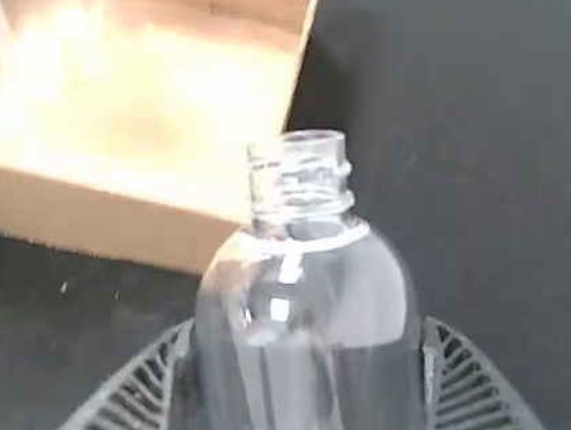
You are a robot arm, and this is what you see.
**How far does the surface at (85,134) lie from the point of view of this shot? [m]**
Approximately 0.268 metres

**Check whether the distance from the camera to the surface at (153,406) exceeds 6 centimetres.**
Yes

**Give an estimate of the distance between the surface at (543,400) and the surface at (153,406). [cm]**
Approximately 18.0 centimetres

